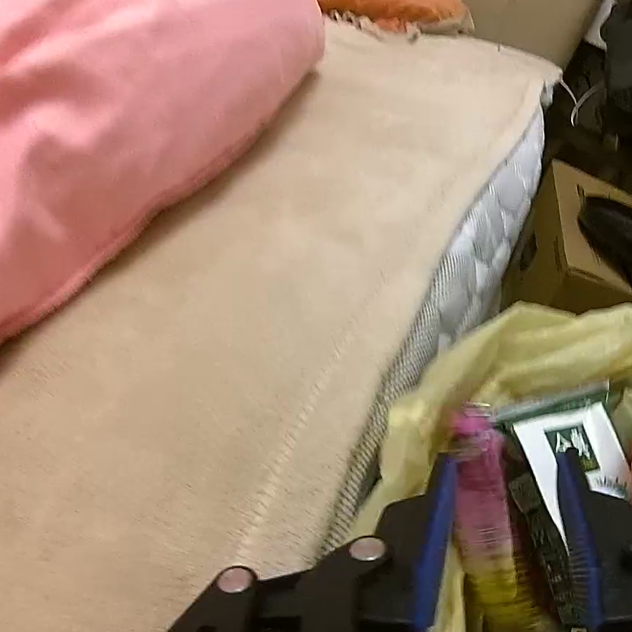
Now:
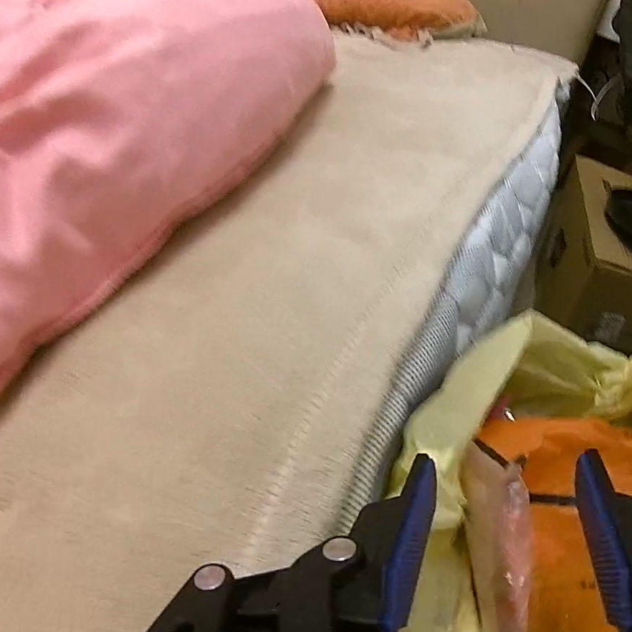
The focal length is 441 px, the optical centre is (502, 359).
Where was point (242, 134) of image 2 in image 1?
[229, 120]
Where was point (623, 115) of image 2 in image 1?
[602, 122]
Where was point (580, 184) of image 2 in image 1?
[554, 189]
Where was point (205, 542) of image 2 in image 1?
[188, 560]
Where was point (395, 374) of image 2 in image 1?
[380, 387]
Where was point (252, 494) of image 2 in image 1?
[237, 513]
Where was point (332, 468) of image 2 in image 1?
[320, 487]
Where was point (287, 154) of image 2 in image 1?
[271, 144]
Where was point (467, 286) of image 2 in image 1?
[450, 294]
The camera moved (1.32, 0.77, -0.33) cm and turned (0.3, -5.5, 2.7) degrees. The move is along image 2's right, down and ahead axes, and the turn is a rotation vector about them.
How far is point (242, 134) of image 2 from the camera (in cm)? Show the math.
Match in image 1: (229, 120)
Lens distortion: too large to triangulate
Depth: about 20.0 cm
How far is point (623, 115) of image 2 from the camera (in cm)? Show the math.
Match in image 1: (602, 122)
Lens distortion: too large to triangulate
Depth: about 93.6 cm
